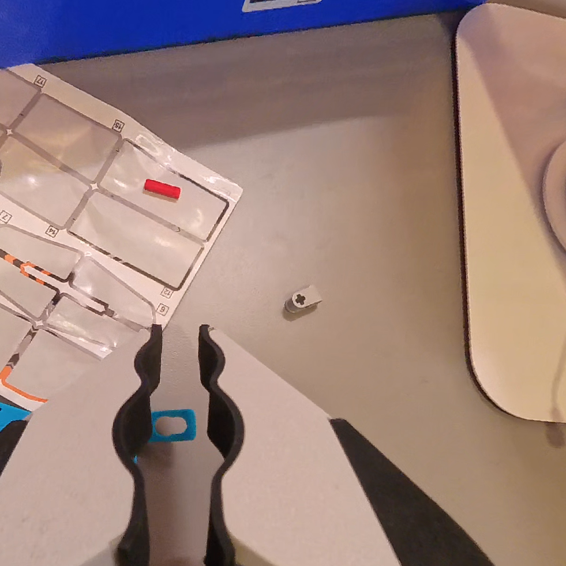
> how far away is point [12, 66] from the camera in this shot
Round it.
Approximately 21 cm
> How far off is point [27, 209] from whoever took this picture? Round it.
Approximately 19 cm
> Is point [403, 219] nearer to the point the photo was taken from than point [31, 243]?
No
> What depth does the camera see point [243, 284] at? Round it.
Approximately 21 cm
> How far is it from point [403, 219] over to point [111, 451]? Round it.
Approximately 21 cm
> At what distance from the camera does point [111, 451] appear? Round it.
Approximately 8 cm
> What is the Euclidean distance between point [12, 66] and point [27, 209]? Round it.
Approximately 7 cm
